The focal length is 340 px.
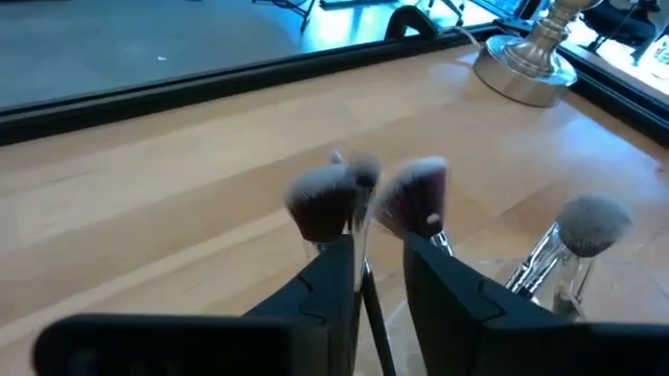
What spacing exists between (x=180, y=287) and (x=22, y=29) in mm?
2428

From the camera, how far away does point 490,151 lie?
365mm

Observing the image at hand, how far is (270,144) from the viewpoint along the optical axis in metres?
0.313

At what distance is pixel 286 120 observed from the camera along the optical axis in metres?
0.338

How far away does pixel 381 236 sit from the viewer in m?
0.270

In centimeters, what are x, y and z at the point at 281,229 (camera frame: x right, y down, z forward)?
(-4.2, 2.9, 25.7)

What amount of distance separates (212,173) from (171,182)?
0.103ft

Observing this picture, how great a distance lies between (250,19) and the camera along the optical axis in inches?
93.17

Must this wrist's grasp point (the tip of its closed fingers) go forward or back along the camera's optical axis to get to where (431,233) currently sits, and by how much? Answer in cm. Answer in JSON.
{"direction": "forward", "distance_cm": 2.5}

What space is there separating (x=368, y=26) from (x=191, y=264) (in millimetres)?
2812

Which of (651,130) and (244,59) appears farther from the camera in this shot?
(244,59)

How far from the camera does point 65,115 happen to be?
0.890ft

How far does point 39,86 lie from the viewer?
1560 mm

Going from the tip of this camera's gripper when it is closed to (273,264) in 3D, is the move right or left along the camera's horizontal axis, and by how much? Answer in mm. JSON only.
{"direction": "left", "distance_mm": 55}

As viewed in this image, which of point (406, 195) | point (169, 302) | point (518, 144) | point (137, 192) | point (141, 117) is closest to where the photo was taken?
point (406, 195)

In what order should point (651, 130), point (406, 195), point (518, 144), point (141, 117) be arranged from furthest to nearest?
1. point (651, 130)
2. point (518, 144)
3. point (141, 117)
4. point (406, 195)

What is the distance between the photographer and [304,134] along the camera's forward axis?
329 millimetres

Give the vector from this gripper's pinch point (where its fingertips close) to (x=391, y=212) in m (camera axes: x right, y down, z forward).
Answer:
(0.012, -0.010, 0.029)

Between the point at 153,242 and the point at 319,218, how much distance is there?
0.173 metres

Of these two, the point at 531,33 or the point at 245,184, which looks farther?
the point at 531,33

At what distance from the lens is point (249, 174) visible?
285 millimetres

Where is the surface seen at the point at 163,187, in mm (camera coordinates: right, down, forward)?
(-135, -3, 261)

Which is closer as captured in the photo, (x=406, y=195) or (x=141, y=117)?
(x=406, y=195)

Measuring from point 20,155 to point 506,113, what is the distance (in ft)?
1.597

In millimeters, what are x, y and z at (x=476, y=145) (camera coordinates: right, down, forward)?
(150, -50, 367)

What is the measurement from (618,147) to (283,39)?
7.229ft

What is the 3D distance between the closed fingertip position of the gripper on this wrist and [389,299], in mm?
143
